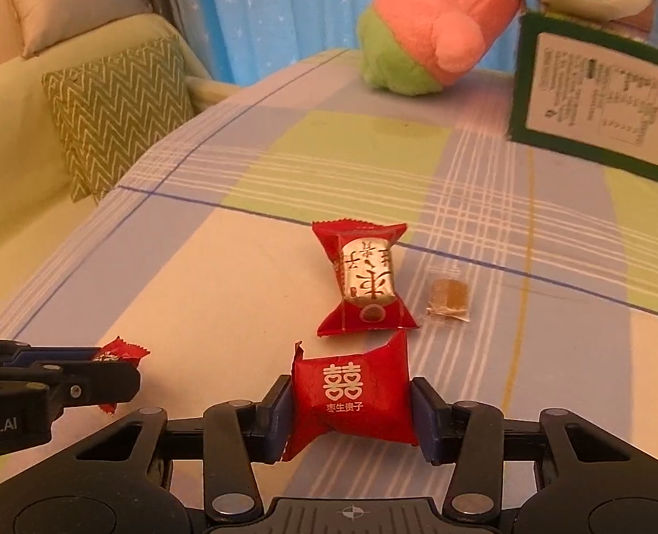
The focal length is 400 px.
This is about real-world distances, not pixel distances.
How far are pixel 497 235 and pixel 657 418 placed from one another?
6.00 inches

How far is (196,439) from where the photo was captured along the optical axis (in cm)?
8.3

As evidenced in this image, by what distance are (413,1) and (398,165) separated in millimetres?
207

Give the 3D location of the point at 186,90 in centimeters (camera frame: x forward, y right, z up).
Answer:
(105.0, -41.1, 50.8)

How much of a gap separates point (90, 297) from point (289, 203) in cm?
15.8

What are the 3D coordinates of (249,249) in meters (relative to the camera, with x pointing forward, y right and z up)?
(0.264, -0.051, 0.012)

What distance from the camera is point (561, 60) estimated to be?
0.893 feet

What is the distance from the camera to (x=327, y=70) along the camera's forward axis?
524mm

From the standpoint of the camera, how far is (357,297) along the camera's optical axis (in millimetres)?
197

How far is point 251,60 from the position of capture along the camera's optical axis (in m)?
1.115

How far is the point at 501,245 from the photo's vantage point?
246mm

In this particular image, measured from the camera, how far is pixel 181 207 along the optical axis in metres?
0.310

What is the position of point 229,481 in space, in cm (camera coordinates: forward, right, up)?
(6.3, -1.8, -3.7)

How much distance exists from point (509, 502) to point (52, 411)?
0.169 meters

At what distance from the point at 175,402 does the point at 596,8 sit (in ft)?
1.403

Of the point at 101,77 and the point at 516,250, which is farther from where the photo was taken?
the point at 101,77

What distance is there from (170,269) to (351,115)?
24.3 centimetres

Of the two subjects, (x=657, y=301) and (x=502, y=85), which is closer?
(x=657, y=301)

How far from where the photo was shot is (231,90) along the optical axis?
1.049m

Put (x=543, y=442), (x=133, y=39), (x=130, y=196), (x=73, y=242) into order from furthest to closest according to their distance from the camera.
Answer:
(x=133, y=39) > (x=130, y=196) > (x=73, y=242) > (x=543, y=442)

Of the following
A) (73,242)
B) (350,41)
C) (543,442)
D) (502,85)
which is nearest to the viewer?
(543,442)

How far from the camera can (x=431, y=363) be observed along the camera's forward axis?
0.632 feet
